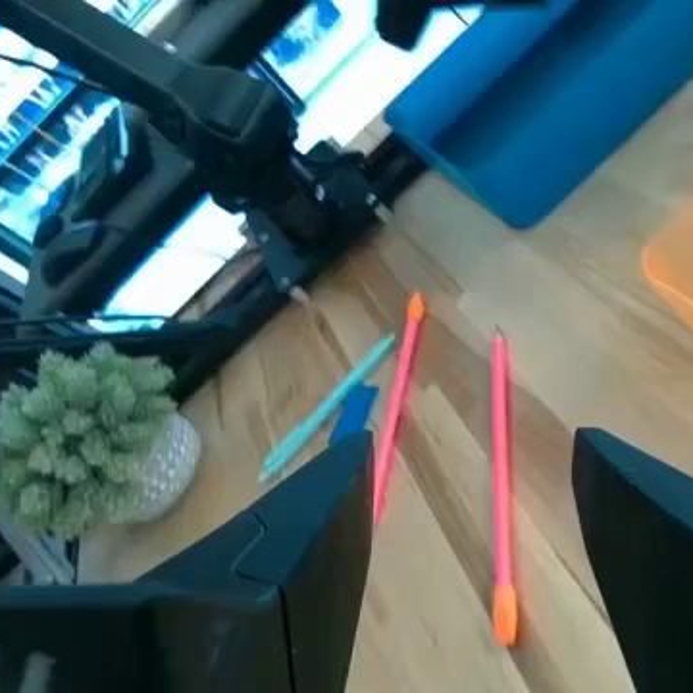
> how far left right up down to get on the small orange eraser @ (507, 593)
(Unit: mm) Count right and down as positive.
[28, 154]
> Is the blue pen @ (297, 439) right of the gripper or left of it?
left
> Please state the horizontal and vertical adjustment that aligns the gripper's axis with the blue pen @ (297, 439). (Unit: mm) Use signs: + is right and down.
[-104, 169]
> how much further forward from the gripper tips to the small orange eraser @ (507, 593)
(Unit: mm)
136
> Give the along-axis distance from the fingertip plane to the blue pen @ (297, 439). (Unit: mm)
310
